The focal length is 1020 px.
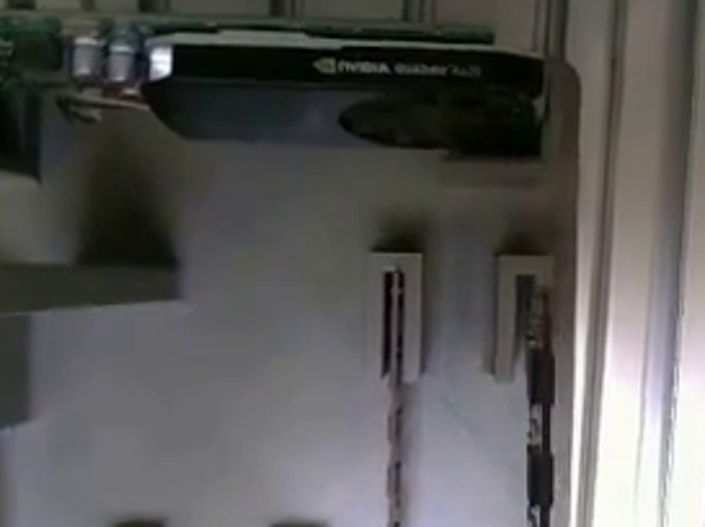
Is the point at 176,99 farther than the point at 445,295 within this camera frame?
No

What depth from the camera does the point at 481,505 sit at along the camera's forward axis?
0.968 ft

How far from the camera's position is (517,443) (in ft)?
0.966

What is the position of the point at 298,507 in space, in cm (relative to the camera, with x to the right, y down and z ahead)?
(-1.6, 7.2, 30.0)

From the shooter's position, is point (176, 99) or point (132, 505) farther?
point (132, 505)

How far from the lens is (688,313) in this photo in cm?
29.5

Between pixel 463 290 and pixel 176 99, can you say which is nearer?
pixel 176 99

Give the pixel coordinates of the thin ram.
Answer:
(533, 448)

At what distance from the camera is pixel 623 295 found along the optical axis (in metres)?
0.297

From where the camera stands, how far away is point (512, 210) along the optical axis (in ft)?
0.966

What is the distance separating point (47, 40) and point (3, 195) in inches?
3.31

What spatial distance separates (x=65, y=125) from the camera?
0.306 metres

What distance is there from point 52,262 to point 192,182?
0.047 m

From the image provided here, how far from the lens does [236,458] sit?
30.2 centimetres

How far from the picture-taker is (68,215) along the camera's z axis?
0.306m

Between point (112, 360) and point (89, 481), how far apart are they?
0.037 metres

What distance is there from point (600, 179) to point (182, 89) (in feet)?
0.422

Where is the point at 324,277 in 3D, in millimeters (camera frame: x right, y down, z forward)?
(-8, 4, 299)
